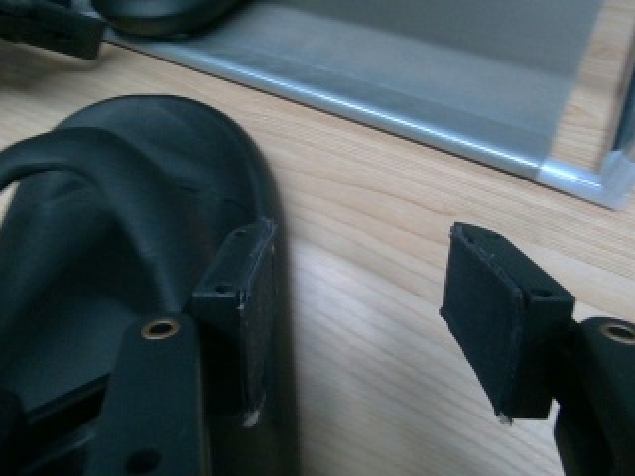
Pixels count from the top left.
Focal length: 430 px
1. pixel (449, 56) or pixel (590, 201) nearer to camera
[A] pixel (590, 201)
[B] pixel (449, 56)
[A] pixel (590, 201)
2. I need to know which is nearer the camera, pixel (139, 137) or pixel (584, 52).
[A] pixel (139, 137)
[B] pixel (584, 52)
[A] pixel (139, 137)
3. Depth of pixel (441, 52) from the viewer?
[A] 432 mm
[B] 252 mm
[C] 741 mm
[B] 252 mm
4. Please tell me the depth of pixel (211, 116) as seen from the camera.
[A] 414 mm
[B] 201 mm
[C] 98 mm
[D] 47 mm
[B] 201 mm
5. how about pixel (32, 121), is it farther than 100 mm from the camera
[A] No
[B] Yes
[B] Yes
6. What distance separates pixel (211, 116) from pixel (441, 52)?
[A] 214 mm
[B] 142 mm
[B] 142 mm
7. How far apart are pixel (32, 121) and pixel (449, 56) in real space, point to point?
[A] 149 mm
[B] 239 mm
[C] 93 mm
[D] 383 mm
[B] 239 mm
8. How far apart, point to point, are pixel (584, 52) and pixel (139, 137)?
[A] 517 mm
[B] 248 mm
[B] 248 mm
